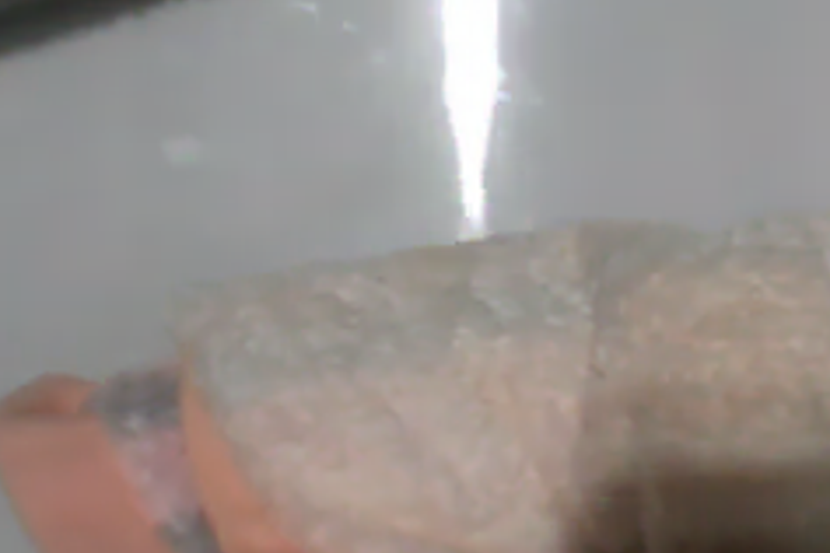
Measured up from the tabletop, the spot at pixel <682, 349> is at 83 millimetres.
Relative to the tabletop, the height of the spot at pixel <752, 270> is 80 millimetres.
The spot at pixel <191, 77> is 0 millimetres above the tabletop.
